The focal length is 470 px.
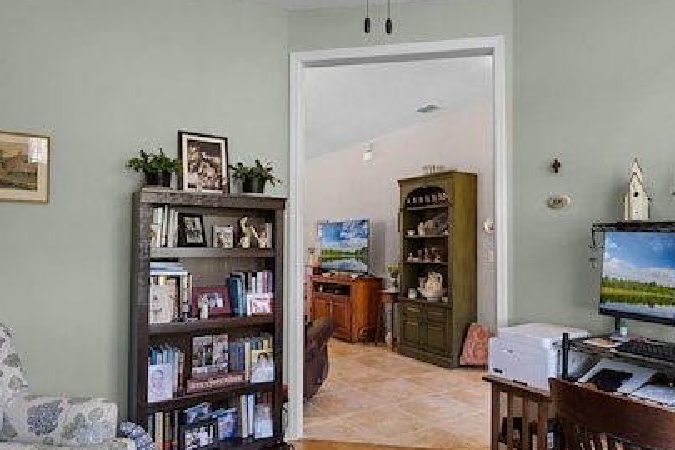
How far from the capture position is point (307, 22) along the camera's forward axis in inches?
132

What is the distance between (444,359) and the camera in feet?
16.7

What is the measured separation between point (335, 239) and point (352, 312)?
4.64 feet

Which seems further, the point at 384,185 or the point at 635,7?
the point at 384,185

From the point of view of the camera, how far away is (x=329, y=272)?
743 cm

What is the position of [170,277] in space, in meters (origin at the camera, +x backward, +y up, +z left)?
(-2.68, -0.30, 0.93)

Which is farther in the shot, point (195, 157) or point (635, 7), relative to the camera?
point (195, 157)

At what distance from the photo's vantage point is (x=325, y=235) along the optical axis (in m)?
7.63

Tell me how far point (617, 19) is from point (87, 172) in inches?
117

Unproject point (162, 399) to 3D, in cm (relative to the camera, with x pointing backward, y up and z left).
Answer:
(-254, -94, 93)

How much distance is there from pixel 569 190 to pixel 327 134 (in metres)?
4.48

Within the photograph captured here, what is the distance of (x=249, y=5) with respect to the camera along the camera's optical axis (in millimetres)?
3246

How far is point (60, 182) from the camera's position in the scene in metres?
2.60

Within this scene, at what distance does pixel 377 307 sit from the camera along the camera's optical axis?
21.3 ft

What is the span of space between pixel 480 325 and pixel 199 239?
3.50 meters

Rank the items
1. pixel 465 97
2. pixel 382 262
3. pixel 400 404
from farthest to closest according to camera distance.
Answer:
pixel 382 262 > pixel 465 97 > pixel 400 404

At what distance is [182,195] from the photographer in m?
2.61

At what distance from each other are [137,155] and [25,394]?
136cm

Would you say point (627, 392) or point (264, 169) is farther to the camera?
point (264, 169)

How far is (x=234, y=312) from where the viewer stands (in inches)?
114

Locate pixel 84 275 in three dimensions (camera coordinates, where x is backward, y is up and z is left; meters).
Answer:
(-2.64, -0.28, 1.38)

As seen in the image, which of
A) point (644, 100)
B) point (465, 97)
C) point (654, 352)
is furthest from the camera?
point (465, 97)

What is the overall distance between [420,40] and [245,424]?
8.80ft
